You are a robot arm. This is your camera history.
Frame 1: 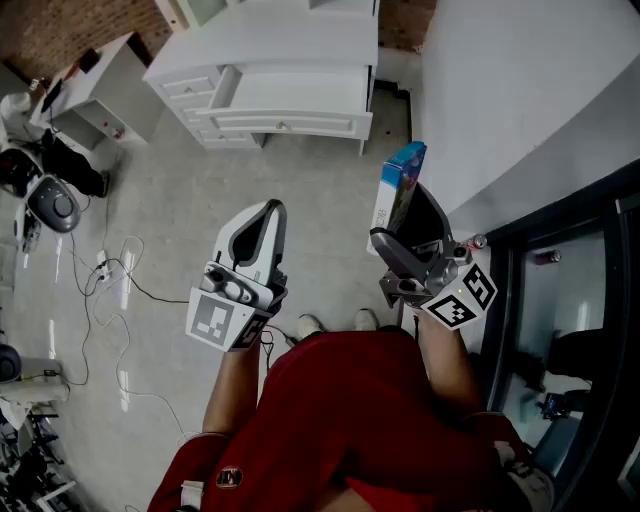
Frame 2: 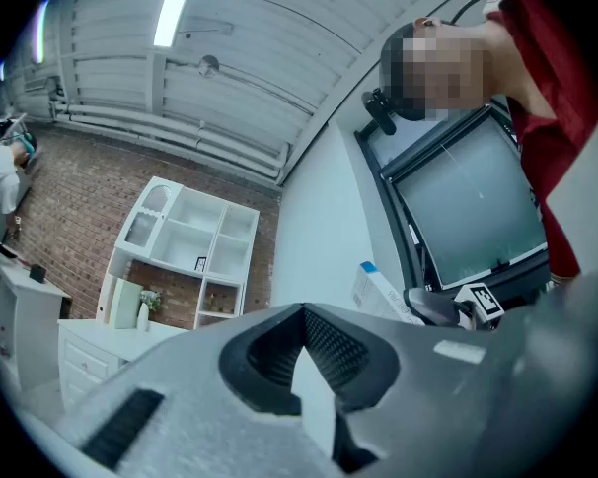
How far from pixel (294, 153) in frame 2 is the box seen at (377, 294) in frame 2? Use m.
1.91 m
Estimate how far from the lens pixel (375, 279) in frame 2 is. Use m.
0.19 m
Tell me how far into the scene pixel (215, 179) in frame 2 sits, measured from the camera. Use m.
1.60 m
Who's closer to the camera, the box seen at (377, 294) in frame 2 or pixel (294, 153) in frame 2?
the box seen at (377, 294) in frame 2
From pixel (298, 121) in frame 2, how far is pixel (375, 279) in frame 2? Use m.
1.95 m
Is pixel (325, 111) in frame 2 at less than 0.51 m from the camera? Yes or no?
no
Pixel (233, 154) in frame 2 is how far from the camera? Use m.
1.46 m
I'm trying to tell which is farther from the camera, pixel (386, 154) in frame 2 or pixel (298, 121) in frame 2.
pixel (298, 121) in frame 2
